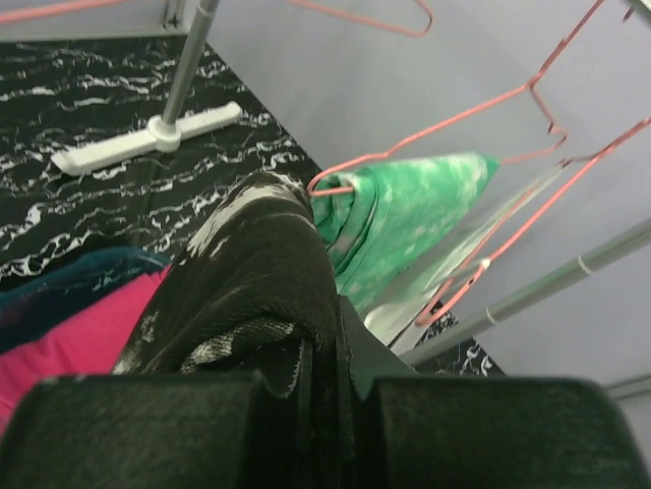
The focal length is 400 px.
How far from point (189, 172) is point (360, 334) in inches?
26.14

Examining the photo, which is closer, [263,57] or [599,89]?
[599,89]

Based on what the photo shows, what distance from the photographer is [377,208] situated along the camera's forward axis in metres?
0.38

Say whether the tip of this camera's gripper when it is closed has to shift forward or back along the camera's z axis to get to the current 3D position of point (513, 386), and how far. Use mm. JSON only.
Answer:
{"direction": "back", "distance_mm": 116}

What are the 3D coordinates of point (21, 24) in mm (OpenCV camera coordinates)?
(-526, -382, 675)

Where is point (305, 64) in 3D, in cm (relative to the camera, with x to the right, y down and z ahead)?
(-4.8, -37.0, 79.7)

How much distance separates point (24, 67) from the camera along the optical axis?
0.63 metres

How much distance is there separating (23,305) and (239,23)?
70.9 centimetres

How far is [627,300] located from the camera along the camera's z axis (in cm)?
64.6

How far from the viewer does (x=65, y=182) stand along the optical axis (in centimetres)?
56.7

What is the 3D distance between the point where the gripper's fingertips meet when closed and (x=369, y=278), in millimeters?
303

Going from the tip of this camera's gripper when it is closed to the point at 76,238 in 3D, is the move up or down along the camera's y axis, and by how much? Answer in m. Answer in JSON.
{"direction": "up", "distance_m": 0.033}

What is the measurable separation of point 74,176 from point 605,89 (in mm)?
765

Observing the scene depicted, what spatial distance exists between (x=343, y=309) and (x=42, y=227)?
554 millimetres

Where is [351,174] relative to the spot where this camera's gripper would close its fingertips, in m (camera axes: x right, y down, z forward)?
(0.023, -0.090, 0.234)

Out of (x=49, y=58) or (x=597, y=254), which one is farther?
(x=49, y=58)

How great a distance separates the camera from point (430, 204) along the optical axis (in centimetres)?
42.0

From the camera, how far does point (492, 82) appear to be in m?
0.62

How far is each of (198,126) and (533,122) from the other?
57.3cm

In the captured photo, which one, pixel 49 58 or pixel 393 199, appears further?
pixel 49 58

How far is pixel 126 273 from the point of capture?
0.47 m

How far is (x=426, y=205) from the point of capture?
0.42 metres

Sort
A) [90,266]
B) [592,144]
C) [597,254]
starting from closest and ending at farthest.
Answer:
[597,254], [90,266], [592,144]

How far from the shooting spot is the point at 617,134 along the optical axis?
0.56 m

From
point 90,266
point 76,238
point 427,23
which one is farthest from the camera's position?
point 427,23

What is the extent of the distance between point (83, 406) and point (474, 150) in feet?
2.37

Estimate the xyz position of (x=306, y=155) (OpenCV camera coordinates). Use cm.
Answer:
(-5.1, -20.8, 88.7)
